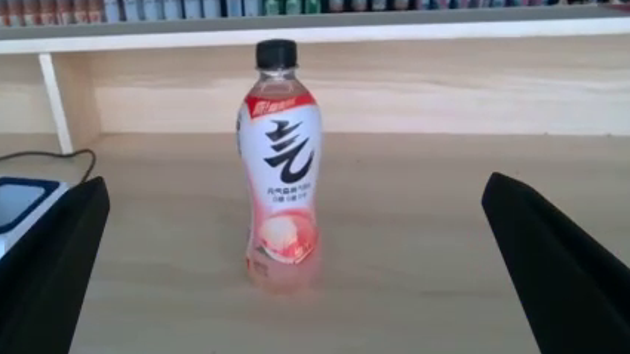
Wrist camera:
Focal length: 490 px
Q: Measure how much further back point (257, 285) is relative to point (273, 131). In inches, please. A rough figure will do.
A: Depth difference is 4 inches.
